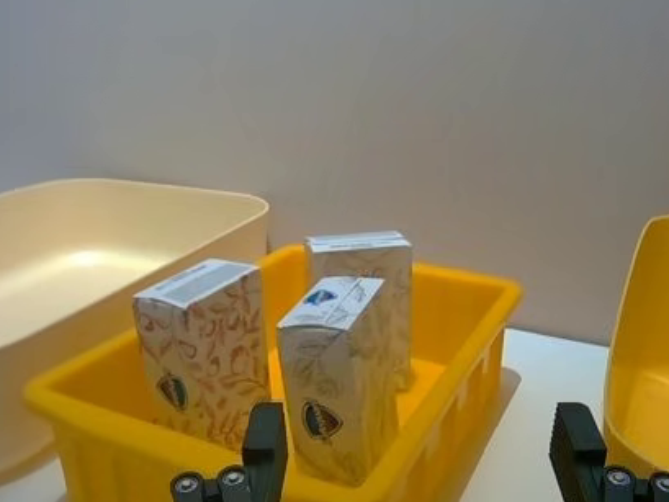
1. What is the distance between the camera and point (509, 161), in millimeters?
481mm.
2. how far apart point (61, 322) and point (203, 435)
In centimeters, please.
9.9cm.
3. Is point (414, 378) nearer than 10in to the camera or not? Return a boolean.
False
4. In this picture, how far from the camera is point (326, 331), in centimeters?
27.9cm.
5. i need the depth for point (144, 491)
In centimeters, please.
27.7cm.
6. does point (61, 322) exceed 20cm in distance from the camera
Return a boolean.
True
